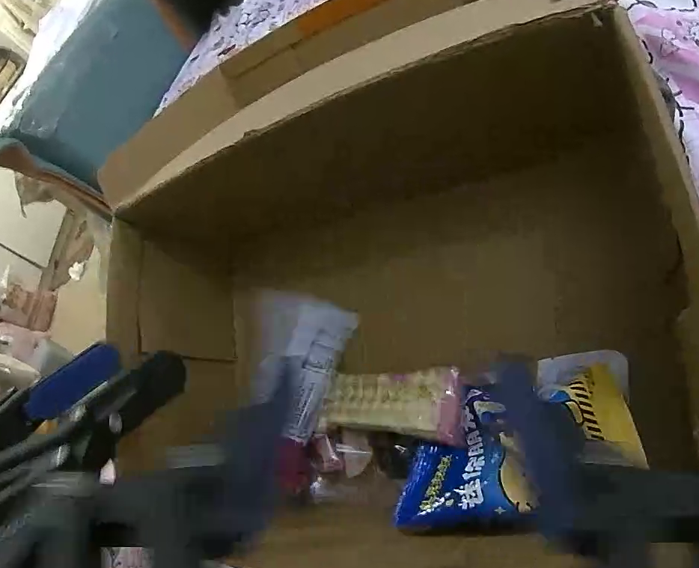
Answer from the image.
> Next: depth of point (167, 153) minus depth of point (593, 138). Answer in centimeters. Format: JSON
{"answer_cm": 10.6}
> Next: depth of point (281, 14) minus depth of point (156, 336). Answer in centimeters. Format: JSON
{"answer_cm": 34.0}
> Next: depth of point (322, 521) minus depth of point (568, 14). Answer in centimeters. Format: JSON
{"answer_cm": 9.9}
> Give the depth of point (608, 212) relative to the camera. Answer in centimeters. Format: JSON
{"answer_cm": 19.5}
> How far is it from point (281, 14) over to point (167, 153) (centimeters)? Format: JSON
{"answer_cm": 43.5}
> Compute the norm of the vector from point (156, 336) to point (568, 14). Answer in centimeters. Format: JSON
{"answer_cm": 26.6}
